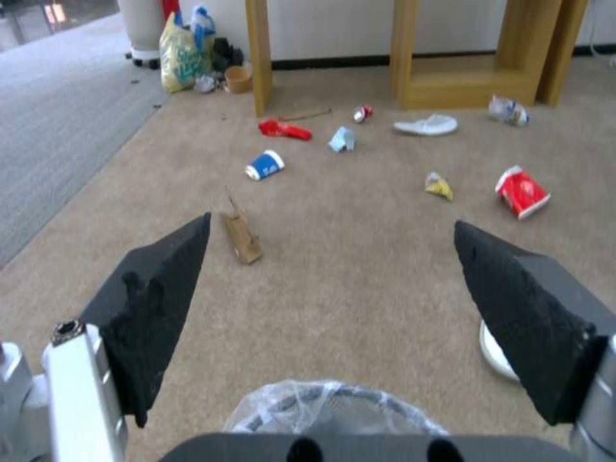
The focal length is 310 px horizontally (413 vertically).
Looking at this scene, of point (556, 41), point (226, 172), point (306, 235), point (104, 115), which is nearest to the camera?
point (306, 235)

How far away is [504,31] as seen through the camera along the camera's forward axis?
5.231ft

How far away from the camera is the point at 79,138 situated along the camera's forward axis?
55.89 inches

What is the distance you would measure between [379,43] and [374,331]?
1.626 metres

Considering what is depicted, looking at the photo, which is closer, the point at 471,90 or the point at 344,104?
the point at 471,90

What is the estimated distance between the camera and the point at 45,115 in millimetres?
1660

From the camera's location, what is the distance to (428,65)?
5.052 ft

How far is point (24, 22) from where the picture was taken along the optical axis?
389.7 centimetres

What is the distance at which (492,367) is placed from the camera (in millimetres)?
581

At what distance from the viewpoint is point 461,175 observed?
1027 mm

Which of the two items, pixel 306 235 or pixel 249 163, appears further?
pixel 249 163

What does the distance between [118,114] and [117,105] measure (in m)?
0.132

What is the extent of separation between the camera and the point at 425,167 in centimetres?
107.2

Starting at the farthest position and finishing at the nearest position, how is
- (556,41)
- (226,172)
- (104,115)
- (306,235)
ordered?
(104,115) → (556,41) → (226,172) → (306,235)

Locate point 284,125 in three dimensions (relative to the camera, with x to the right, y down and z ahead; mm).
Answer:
(-94, -334, 1286)

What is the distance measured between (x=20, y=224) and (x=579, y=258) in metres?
1.588

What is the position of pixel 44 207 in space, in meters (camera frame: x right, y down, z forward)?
(-0.885, -0.067, 1.043)

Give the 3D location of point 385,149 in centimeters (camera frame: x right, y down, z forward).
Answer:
(29.4, -23.9, 117.4)

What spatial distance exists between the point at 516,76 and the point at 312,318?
1311 millimetres

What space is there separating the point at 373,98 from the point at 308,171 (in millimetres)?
653

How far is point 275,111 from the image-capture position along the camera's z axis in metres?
1.488

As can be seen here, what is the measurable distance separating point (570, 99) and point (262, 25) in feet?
4.699

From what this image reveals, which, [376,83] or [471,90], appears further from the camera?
[376,83]
